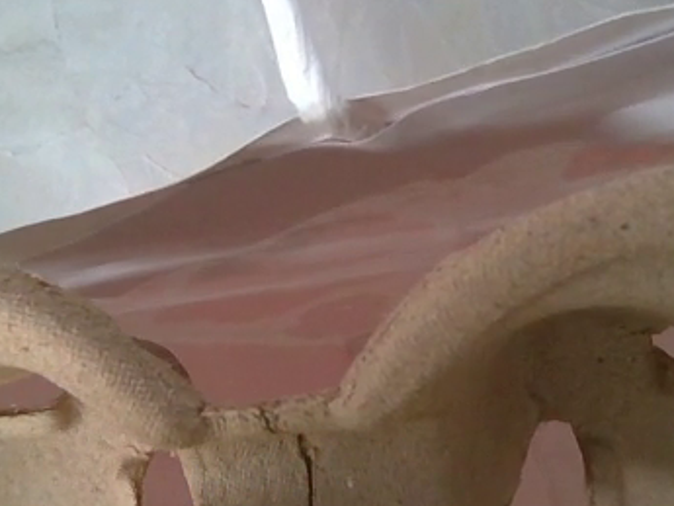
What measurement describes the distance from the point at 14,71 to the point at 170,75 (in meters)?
0.127

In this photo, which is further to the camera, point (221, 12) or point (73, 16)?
point (73, 16)

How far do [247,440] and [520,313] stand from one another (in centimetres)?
3.0

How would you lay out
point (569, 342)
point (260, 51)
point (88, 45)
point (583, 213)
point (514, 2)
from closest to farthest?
1. point (583, 213)
2. point (569, 342)
3. point (514, 2)
4. point (260, 51)
5. point (88, 45)

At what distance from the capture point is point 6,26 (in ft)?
1.632

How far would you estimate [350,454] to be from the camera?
0.251 ft

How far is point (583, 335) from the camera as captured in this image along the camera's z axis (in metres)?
0.092

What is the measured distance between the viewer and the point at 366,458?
0.077m

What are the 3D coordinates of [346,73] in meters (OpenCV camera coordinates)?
(0.005, -0.088, 0.384)

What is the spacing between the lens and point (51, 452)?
0.331 ft

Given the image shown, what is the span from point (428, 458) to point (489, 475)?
0.021 metres

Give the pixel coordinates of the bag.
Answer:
[358,262]

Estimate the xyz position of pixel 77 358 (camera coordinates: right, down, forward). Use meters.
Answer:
(-0.024, 0.010, 0.071)

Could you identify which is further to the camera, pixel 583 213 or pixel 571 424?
pixel 571 424

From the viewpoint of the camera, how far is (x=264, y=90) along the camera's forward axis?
404 mm

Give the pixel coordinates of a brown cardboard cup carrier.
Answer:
[301,497]

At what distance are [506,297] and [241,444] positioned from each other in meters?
0.030

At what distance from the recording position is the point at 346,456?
0.077 m

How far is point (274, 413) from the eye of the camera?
7.6 centimetres
